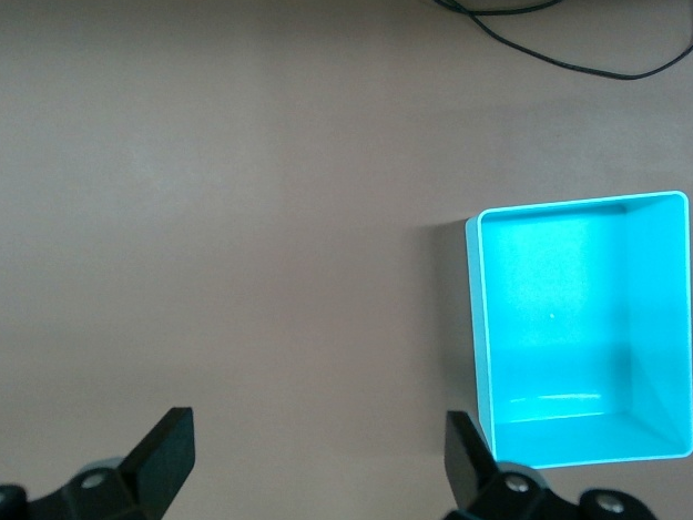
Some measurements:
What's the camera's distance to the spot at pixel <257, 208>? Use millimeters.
I'd estimate 593 millimeters.
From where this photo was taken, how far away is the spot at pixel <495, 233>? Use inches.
It's roughly 23.1 inches from the lens.
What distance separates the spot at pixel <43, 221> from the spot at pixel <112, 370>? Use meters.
roughly 0.233 meters
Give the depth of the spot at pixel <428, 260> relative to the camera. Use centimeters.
I'd estimate 59.3 centimeters.
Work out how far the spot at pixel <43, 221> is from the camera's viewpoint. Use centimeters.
It's 60.4 centimeters away.
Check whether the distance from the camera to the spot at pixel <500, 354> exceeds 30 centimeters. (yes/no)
yes
